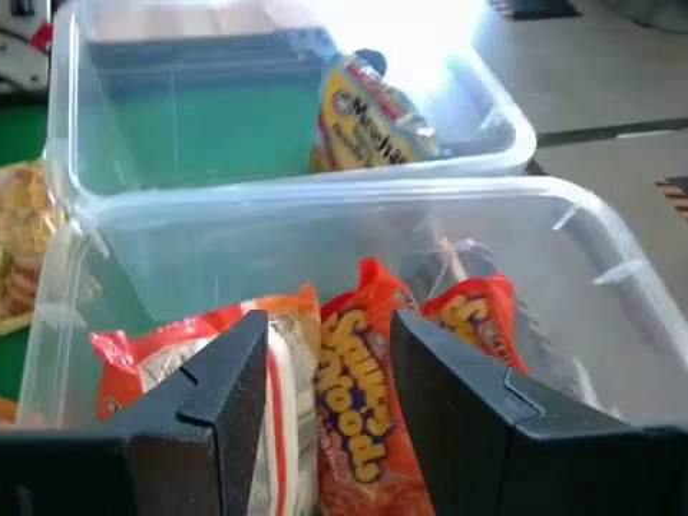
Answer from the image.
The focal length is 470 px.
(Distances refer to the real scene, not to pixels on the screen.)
Operator: distance from the spot at (294, 374) to the spot at (536, 88)?
Robot: Approximately 2.248 meters.
Operator: distance from the spot at (377, 459) to the spot at (290, 323)?
Robot: Approximately 0.070 meters.
Operator: The spot at (290, 323) vs the spot at (536, 88), which is nearer the lens?
Robot: The spot at (290, 323).
Operator: Pick the nearer of the spot at (512, 63) and the spot at (244, 113).
Robot: The spot at (244, 113).
Operator: Determine the distance from the spot at (244, 113) to the spot at (237, 291).
Robot: Approximately 0.247 meters.
Operator: Which one is farther, camera-wise: the spot at (294, 374) or the spot at (237, 291)?
Robot: The spot at (237, 291).
Operator: From where this photo was taken, how far away is the spot at (377, 459)?
Robot: Approximately 0.204 meters.
